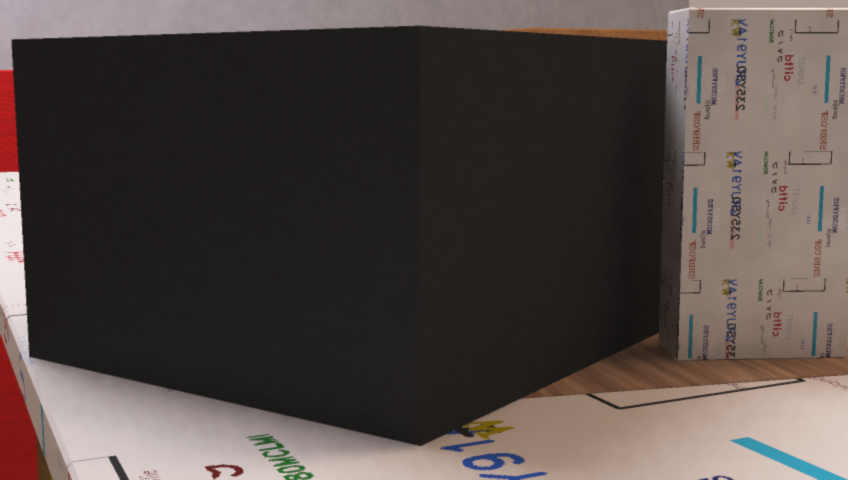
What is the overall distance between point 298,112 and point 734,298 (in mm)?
260

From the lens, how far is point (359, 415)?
0.473 m

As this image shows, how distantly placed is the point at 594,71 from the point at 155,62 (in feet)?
0.705

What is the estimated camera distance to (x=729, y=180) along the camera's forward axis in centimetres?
57.7

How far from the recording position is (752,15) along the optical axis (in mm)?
565

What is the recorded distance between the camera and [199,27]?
3.367 m

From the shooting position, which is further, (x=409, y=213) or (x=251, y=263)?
(x=251, y=263)

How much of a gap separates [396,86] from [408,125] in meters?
0.016

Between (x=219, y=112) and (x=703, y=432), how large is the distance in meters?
0.255

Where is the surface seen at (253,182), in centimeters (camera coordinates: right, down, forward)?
(-7.6, -2.5, 49.2)

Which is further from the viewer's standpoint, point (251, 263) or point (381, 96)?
point (251, 263)

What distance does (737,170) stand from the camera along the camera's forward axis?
0.576m

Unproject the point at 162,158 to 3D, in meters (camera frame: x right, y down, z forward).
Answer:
(-0.123, -0.038, 0.523)

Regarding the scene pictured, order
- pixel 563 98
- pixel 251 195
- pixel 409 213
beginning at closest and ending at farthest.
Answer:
pixel 409 213, pixel 251 195, pixel 563 98

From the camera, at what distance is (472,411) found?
19.19 inches

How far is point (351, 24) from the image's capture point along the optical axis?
12.590 feet

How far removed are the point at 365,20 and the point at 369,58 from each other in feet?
11.528

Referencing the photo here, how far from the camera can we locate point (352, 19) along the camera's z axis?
3.839m

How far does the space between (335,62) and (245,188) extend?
76 mm

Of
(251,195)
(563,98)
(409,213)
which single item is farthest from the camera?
(563,98)

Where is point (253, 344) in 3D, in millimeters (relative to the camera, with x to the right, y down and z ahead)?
(-77, 47, 504)

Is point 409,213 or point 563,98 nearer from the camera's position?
point 409,213

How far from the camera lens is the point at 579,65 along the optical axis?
54.4 cm
